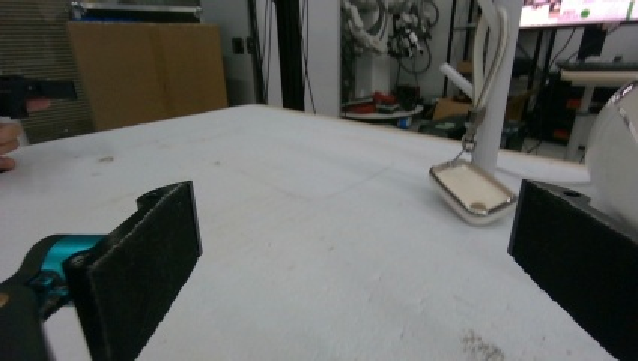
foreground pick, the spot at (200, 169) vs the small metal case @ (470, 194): The small metal case @ (470, 194).
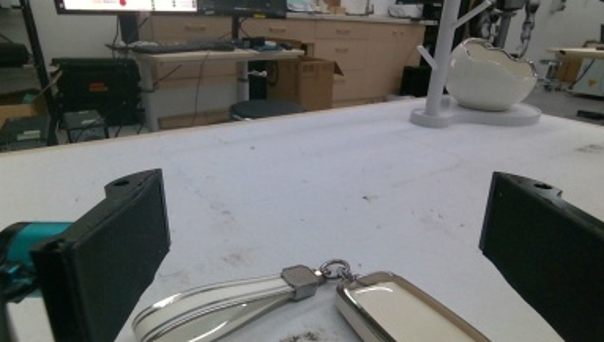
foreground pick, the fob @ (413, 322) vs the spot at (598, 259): The spot at (598, 259).
